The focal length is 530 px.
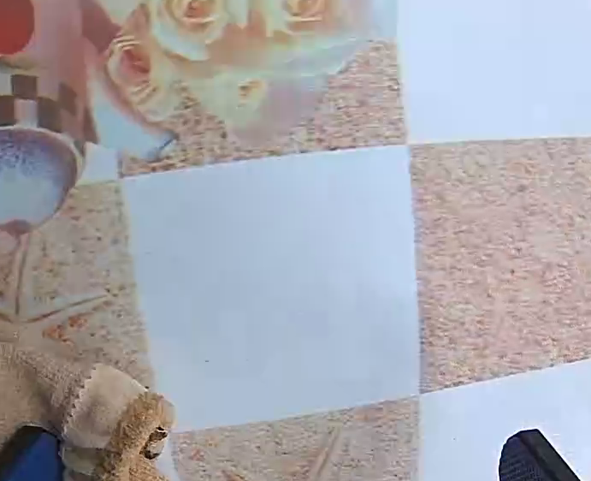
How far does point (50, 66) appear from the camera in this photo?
0.11m

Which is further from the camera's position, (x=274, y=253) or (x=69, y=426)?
(x=274, y=253)

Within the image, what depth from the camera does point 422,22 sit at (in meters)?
0.12

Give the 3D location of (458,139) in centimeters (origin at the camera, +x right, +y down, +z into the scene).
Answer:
(4.2, -2.7, 13.1)

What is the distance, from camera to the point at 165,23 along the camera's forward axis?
0.12 metres

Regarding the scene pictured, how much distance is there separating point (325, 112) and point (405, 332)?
6.1 cm

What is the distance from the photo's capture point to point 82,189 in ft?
0.40

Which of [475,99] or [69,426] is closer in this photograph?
[69,426]

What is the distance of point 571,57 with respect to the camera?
0.13m

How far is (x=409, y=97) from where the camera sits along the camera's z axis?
0.418ft

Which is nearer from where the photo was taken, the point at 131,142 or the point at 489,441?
the point at 131,142

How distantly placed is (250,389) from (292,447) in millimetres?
22

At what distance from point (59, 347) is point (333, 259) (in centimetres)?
7.5

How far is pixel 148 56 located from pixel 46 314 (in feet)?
0.23

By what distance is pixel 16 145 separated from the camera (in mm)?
116

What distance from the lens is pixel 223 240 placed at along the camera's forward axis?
5.02 inches

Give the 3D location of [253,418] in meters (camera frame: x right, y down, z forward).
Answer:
(-0.011, 0.048, 0.137)
